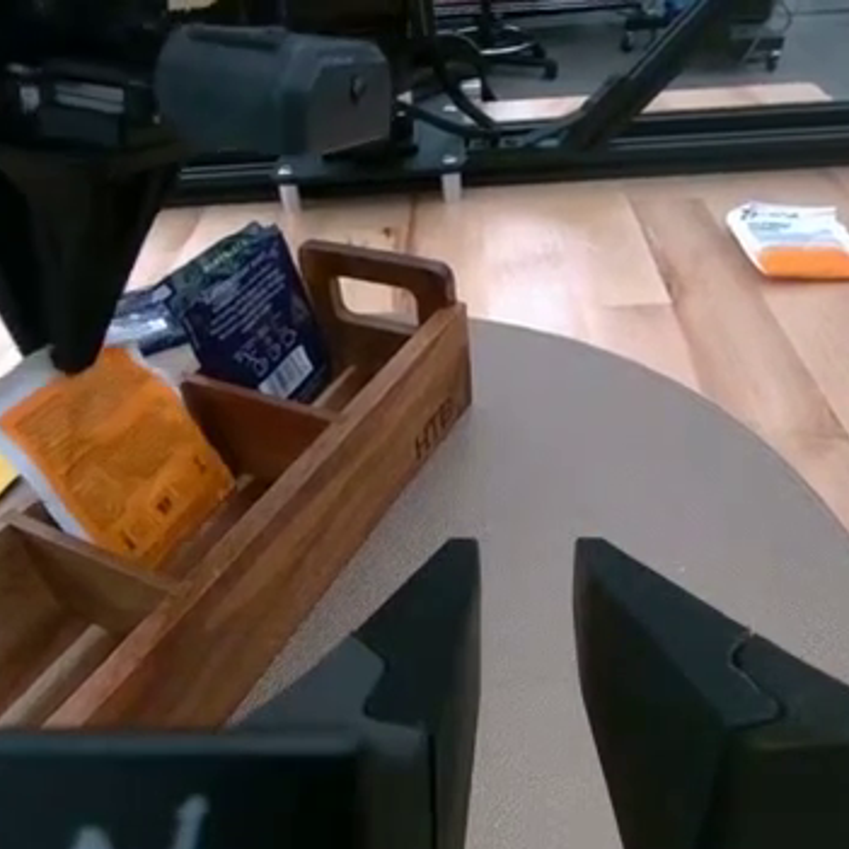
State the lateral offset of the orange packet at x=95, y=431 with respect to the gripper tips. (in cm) Something like 12.3 centimetres to the left.
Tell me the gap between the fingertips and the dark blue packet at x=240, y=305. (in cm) Something like 21.4 centimetres.
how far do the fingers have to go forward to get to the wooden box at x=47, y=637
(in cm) Around 10.9 centimetres to go.
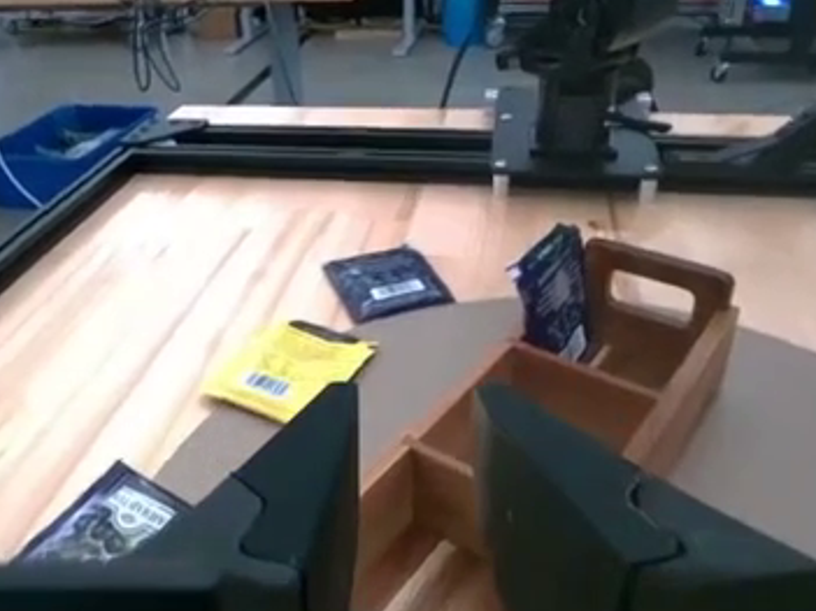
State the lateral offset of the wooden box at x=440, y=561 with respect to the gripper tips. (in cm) Something like 2.3 centimetres to the right.
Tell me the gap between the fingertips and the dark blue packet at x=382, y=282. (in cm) Something like 35.8 centimetres.
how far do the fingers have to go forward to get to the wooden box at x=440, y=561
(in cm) Around 13.1 centimetres to go.
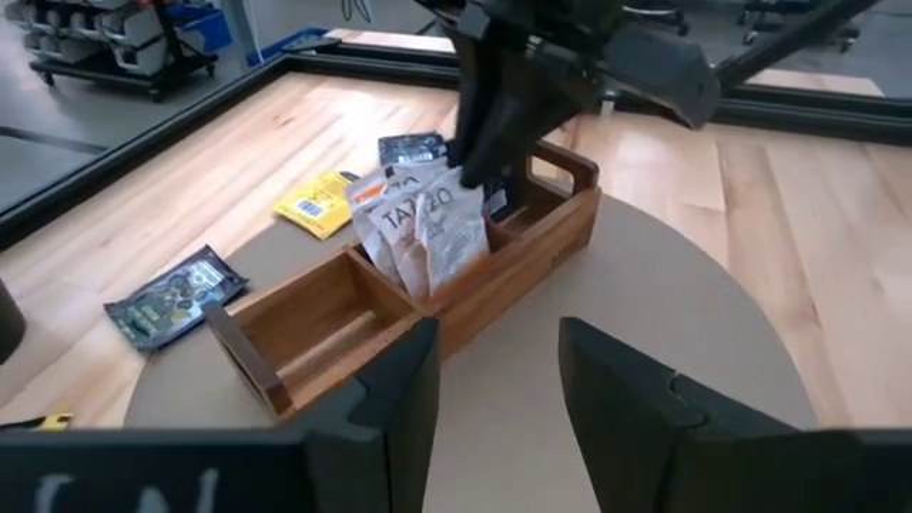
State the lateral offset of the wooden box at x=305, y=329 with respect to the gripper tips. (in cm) Something like 10.1 centimetres to the left.
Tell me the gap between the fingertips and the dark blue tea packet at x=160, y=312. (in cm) Something like 27.5 centimetres.
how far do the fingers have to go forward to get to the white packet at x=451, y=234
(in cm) Around 16.4 centimetres to go.
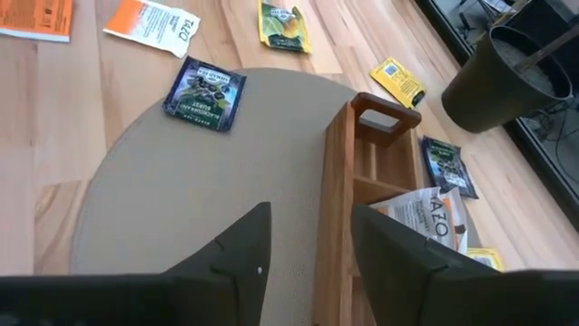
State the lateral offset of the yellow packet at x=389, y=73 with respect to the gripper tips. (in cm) Something like 12.9 centimetres to the right.
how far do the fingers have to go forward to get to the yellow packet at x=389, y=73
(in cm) Around 32.7 centimetres to go.
